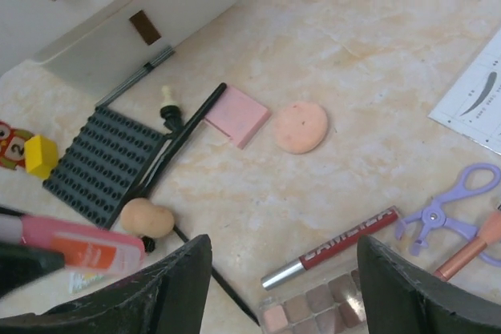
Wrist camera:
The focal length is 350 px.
Q: Range to the yellow brick (millimetres)? A rough figure will do.
A: It's roughly 436 millimetres from the lens.
Q: How long does the yellow brick measure from end to end (millimetres)? A rough figure will do.
A: It's 56 millimetres long.
